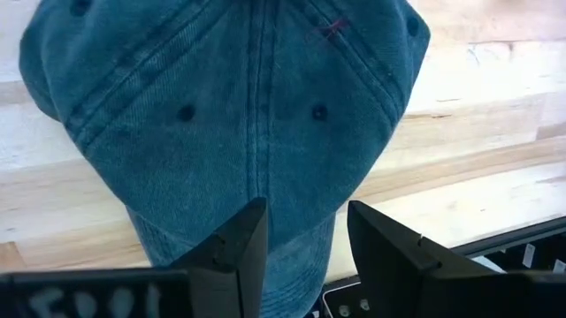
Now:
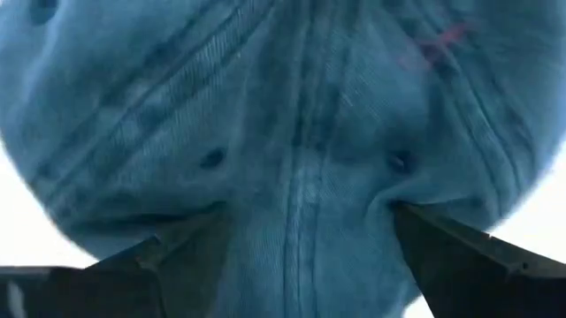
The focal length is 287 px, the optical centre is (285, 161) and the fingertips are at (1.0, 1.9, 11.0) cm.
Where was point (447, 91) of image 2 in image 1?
[343, 57]
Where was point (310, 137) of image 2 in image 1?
[257, 99]
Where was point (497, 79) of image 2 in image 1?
[368, 46]
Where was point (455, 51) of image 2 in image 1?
[342, 33]
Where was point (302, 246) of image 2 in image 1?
[259, 181]
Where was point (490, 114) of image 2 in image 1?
[371, 68]
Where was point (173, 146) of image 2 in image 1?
[164, 94]
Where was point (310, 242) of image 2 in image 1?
[265, 177]
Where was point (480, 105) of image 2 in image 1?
[365, 63]
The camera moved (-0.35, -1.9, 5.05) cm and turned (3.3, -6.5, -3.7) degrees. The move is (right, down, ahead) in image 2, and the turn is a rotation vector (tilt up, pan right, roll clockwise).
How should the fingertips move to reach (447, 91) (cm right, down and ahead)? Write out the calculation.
Match in image 1: (343, 57)
Lens distortion: small
With the camera's turn undone = (343, 57) rotated by (-3.3, 6.5, 3.7) degrees = (383, 77)
Disparity in x = 383 - 447 = -64 px
Pixels from centre = 383 - 285 = 98 px
Depth = (focal length * move right - pixels from centre * move ahead) / disparity = (287 * (-0.35) - 98 * 5.05) / (-64) = (-100.45 - 494.9) / (-64) = -595.35 / (-64) = 9.3 cm
Right of the camera = (x - centre x) * depth / focal length = (447 - 285) * 9.3 / 287 = 5.2 cm
Down from the camera = (y - centre y) * depth / focal length = (91 - 161) * 9.3 / 287 = -2.3 cm
From the fingertips = (right, down, depth) - fingertips = (5.2, -2.3, 9.3) - (1.0, 1.9, 11.0) = (4.2, -4.2, -1.7) cm
Between the fingers? no
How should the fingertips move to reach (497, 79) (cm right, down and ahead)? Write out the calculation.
Match in image 1: (368, 46)
Lens distortion: small
With the camera's turn undone = (368, 46) rotated by (-3.3, 6.5, 3.7) degrees = (409, 67)
Disparity in x = 409 - 497 = -88 px
Pixels from centre = 409 - 285 = 124 px
Depth = (focal length * move right - pixels from centre * move ahead) / disparity = (287 * (-0.35) - 124 * 5.05) / (-88) = (-100.45 - 626.2) / (-88) = -726.65 / (-88) = 8.3 cm
Right of the camera = (x - centre x) * depth / focal length = (497 - 285) * 8.3 / 287 = 6.1 cm
Down from the camera = (y - centre y) * depth / focal length = (79 - 161) * 8.3 / 287 = -2.4 cm
From the fingertips = (right, down, depth) - fingertips = (6.1, -2.4, 8.3) - (1.0, 1.9, 11.0) = (5.1, -4.3, -2.7) cm
Between the fingers? no
